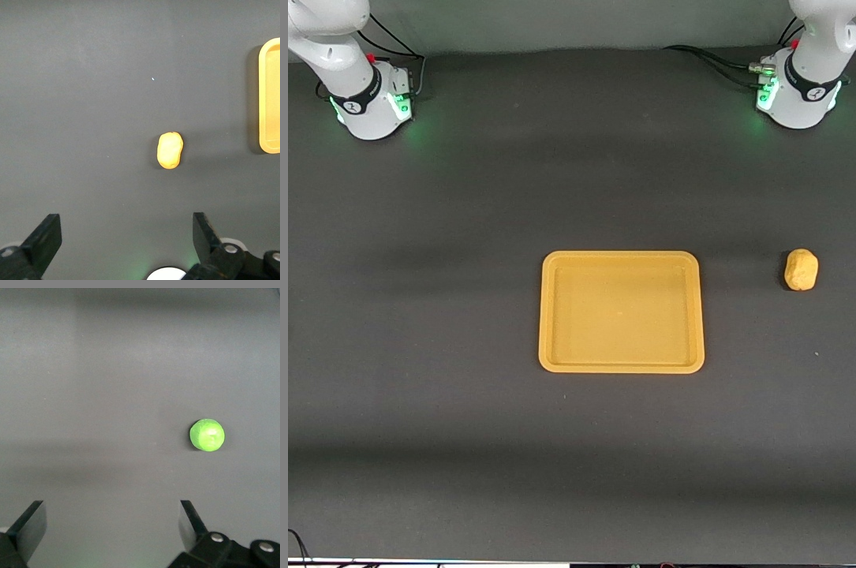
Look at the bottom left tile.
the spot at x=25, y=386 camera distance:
0.527 meters
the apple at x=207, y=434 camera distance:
0.514 meters
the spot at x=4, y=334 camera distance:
0.502 meters
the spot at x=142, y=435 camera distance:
0.571 meters
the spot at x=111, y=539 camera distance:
0.621 meters
